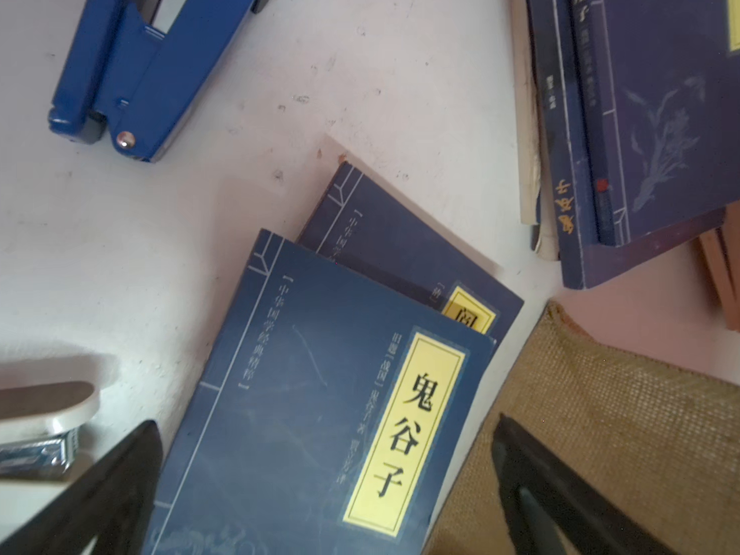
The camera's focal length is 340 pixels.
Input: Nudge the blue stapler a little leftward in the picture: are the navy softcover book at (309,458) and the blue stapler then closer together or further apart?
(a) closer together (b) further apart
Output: b
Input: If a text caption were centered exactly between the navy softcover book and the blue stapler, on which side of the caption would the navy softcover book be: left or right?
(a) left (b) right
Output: b
